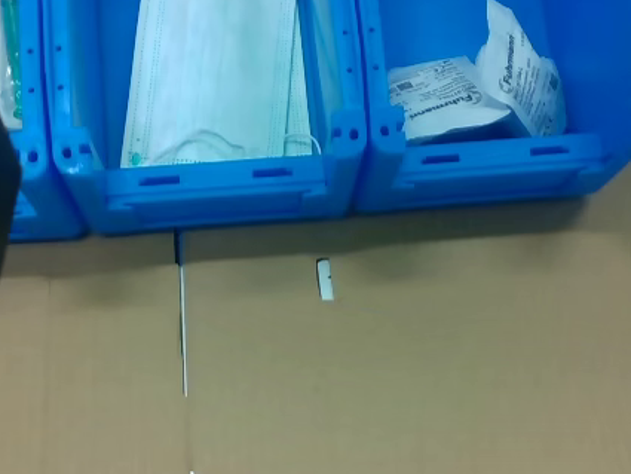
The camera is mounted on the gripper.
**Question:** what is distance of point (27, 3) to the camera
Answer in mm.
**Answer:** 452 mm

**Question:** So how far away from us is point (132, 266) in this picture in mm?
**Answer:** 522 mm

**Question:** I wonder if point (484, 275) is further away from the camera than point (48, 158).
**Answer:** yep

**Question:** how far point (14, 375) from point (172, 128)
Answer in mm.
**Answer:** 166 mm

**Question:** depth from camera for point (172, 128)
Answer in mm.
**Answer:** 539 mm

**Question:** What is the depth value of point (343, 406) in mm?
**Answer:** 485 mm

